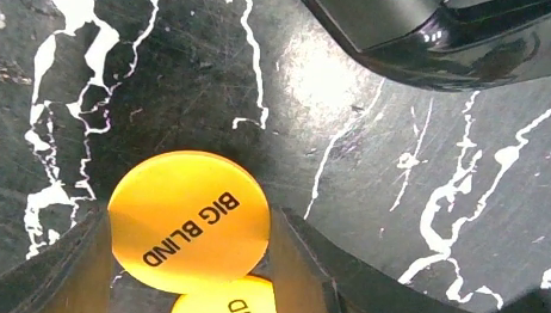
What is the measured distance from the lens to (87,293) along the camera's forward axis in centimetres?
10.1

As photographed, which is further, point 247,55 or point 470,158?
point 470,158

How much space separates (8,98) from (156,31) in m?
0.049

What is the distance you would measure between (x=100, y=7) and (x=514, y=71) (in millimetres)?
103

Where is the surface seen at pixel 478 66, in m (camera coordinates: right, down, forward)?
(0.046, -0.021, 0.126)

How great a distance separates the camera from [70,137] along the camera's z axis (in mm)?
153

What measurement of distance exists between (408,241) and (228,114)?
82mm

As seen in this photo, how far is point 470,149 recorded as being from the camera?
0.573 feet

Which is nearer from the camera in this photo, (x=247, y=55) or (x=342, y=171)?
(x=247, y=55)

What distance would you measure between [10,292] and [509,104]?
0.149 meters

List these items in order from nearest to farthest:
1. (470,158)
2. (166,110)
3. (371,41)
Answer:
(371,41), (166,110), (470,158)

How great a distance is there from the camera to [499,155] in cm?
17.7

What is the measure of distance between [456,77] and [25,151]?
12.4cm

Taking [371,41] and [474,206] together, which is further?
[474,206]

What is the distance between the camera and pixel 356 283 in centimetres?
9.0

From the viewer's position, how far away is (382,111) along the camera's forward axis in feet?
0.536

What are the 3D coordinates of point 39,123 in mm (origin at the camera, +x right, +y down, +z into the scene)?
(-71, -10, 149)

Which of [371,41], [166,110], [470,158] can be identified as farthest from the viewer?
[470,158]

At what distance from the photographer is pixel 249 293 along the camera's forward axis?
0.190m

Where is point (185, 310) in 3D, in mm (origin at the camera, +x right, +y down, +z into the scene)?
(-34, 57, 190)

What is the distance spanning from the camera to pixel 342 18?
0.424 ft

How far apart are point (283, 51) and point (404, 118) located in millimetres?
45

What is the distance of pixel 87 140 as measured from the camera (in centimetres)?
15.4
